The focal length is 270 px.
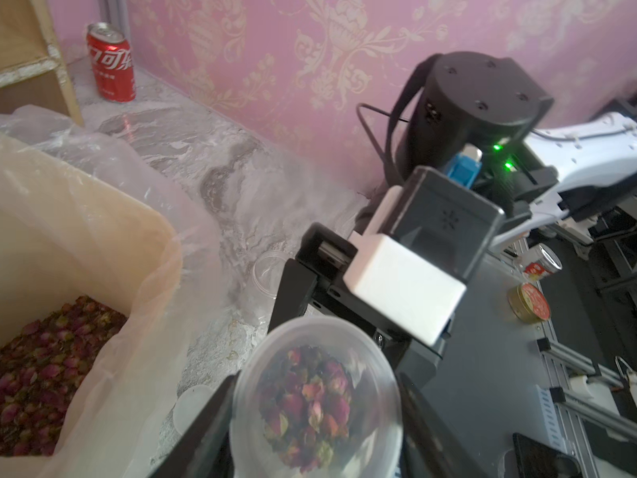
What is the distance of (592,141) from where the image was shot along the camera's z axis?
0.866 feet

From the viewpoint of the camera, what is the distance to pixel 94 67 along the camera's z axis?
0.493 metres

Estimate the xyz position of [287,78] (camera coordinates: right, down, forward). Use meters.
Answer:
(-0.073, -0.350, 0.618)

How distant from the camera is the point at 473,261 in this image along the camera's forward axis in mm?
80

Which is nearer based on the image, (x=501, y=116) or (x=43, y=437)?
(x=501, y=116)

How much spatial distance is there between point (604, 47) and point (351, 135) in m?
0.464

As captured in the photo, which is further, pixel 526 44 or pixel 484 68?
pixel 526 44

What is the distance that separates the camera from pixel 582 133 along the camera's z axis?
266 mm

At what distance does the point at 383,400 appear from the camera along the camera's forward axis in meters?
0.083

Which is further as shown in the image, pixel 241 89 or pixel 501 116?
pixel 241 89

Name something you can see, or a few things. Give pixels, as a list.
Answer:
- round lid [316,360]

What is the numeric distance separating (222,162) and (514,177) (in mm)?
529

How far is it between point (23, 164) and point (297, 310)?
0.197 metres

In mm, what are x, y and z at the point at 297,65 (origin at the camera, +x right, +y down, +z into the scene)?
(-47, -363, 594)

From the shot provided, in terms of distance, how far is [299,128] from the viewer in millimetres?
699

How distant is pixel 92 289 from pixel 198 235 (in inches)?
8.69

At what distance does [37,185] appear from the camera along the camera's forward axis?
0.584ft

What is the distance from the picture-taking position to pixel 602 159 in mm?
260
